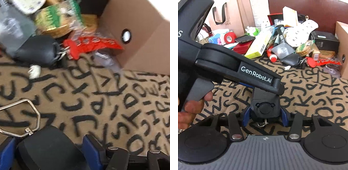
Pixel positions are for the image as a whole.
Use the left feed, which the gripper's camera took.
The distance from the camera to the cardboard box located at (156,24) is 0.259 metres.
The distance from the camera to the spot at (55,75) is 0.240 metres.
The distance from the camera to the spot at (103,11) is 0.368 metres.
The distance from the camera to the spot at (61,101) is 0.215 metres.
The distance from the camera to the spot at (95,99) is 0.241 metres.
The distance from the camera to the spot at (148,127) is 0.264 metres.
